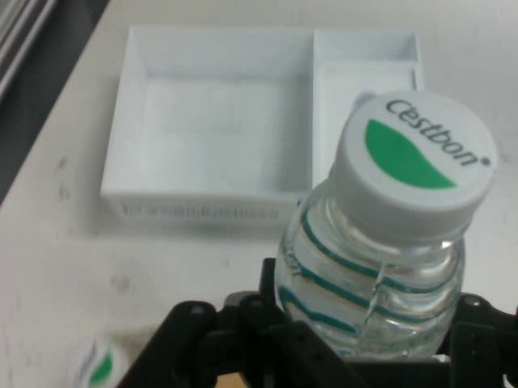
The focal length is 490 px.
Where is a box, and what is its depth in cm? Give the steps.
Pixel: (218, 137)
Opposite edges: (258, 228), (264, 28)
Span in the image = √((264 − 258)² + (228 − 28)²) = 200 px
True span ≈ 20.6 cm
Distance from the camera = focal length × true span ÷ span in the image = 490 × 20.6 ÷ 200 = 50.5 cm
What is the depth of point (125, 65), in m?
0.501
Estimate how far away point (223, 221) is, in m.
0.472
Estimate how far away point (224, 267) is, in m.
0.477
